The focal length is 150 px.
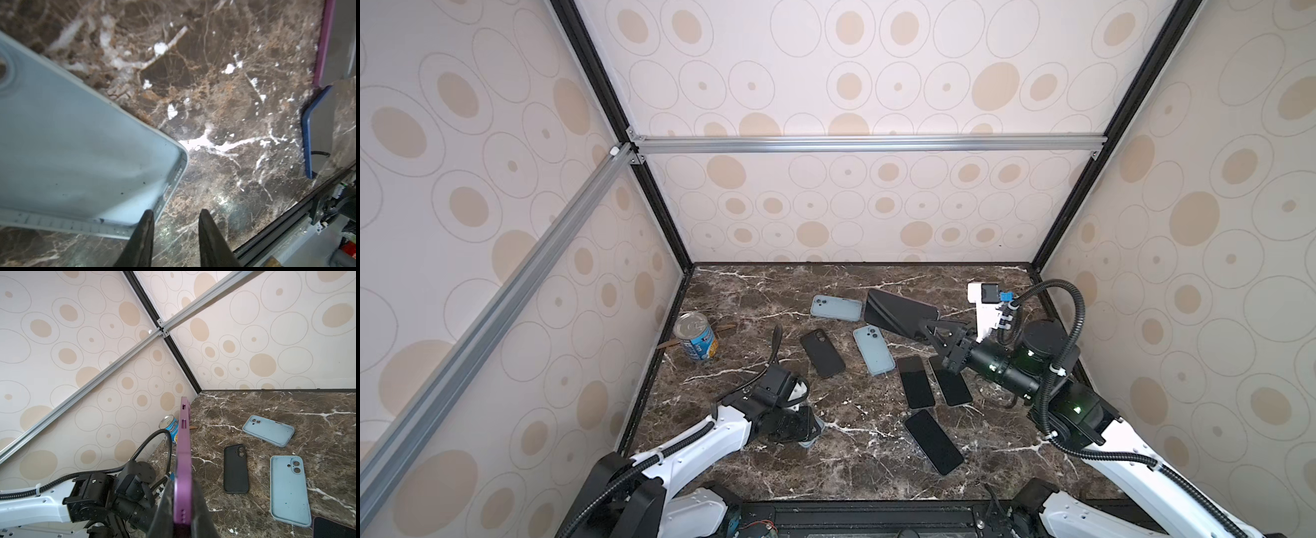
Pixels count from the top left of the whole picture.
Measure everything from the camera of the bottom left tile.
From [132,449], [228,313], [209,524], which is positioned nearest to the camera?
[209,524]

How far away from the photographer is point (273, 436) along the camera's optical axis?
0.464 meters

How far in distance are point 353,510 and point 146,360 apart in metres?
0.835

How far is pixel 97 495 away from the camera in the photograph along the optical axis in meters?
0.308

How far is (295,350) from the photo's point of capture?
1.602 ft

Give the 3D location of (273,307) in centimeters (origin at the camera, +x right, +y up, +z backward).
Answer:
(29.6, 28.2, -45.2)

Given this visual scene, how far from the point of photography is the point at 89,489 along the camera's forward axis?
1.032ft

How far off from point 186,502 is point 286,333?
597 mm

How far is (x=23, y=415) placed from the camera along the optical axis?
55.2 cm

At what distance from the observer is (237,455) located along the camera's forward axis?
1.603ft

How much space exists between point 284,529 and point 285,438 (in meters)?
0.220

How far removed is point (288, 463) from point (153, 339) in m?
0.745

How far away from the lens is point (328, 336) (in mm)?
413

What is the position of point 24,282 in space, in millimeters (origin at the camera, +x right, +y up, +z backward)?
(-527, 393, -533)

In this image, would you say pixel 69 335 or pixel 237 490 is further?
pixel 69 335

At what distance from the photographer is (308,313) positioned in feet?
1.336

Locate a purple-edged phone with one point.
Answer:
(183, 455)

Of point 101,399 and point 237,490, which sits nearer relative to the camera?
point 237,490
